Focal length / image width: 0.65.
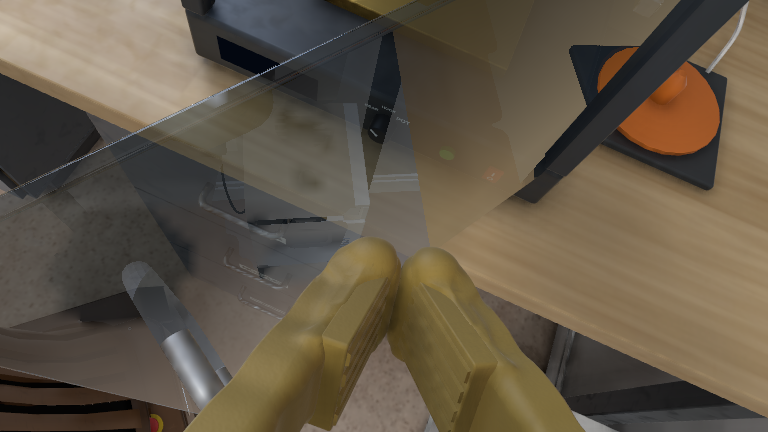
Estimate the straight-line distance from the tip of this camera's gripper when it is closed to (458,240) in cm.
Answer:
39.3

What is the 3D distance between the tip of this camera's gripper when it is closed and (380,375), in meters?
1.219

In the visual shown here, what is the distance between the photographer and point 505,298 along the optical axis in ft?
1.753

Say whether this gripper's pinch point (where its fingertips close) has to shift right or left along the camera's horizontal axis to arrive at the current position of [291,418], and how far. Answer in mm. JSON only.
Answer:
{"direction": "left", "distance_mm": 18}

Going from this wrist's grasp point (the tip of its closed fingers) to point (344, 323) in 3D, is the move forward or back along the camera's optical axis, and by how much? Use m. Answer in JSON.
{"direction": "back", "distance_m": 0.036}

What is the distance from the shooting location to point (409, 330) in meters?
0.121

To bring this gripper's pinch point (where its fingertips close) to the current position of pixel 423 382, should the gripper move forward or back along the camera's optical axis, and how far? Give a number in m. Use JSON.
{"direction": "back", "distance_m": 0.022}

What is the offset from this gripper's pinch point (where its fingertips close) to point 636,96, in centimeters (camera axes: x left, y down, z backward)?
(-18.1, -10.5, -23.5)

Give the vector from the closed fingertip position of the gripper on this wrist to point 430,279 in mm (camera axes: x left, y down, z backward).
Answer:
(-8, -4, 17)

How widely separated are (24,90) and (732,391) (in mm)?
1330

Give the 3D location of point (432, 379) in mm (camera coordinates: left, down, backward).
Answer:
(-10, 35, -108)

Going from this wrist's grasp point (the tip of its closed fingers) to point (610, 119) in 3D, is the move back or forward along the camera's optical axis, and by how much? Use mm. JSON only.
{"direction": "forward", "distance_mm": 263}

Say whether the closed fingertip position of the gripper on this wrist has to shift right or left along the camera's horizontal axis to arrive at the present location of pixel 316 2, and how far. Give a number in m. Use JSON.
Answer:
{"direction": "left", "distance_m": 0.071}

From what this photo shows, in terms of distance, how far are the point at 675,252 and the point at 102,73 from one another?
640 mm

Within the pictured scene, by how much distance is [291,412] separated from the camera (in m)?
0.086

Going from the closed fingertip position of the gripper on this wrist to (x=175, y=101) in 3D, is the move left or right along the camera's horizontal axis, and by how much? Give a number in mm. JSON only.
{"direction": "left", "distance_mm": 220}

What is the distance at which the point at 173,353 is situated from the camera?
16.3cm

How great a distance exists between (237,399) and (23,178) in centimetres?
139.0

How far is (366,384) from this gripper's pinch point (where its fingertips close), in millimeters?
1212

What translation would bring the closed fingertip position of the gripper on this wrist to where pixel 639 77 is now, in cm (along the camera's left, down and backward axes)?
(-17.6, -11.5, -22.1)
